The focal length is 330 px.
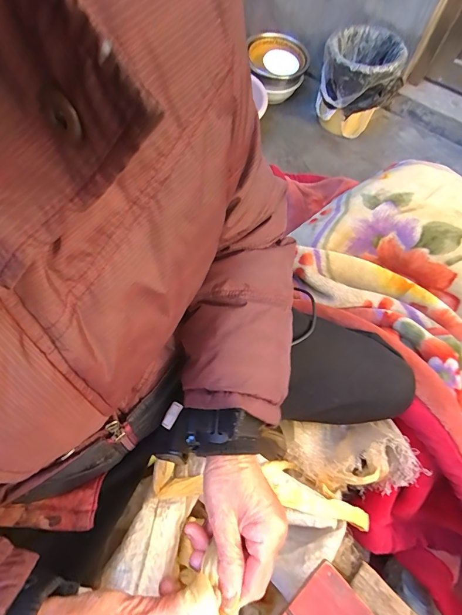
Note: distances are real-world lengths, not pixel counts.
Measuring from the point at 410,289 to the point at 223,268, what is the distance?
0.49 metres

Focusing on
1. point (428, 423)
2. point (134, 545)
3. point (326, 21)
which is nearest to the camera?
point (134, 545)

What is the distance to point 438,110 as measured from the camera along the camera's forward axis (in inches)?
44.07

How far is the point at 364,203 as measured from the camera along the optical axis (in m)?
0.69

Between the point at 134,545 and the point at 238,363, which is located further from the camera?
the point at 134,545

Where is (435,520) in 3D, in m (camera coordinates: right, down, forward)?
(0.306, 0.320, 0.499)

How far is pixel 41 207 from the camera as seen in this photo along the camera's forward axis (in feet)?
0.35

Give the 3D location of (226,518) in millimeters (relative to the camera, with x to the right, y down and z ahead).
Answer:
(-3, 157, 248)

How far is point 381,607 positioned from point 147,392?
26.3cm

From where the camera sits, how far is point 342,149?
1124 mm

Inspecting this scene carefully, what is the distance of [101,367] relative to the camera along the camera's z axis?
0.546 feet

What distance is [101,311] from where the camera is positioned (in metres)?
0.16

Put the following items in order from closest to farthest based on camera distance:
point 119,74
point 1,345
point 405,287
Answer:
point 119,74 → point 1,345 → point 405,287

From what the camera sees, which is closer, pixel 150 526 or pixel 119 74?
pixel 119 74

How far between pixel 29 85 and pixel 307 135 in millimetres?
1279

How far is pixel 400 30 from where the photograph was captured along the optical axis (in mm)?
961

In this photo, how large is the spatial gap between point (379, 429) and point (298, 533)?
17.6 cm

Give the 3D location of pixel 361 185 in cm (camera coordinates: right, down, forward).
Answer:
(29.1, -27.2, 74.4)

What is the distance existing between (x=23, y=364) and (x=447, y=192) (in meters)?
0.82

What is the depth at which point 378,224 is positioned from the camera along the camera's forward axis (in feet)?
2.19

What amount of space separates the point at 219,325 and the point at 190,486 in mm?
203

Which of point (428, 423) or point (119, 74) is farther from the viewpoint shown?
point (428, 423)

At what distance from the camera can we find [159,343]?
201 millimetres
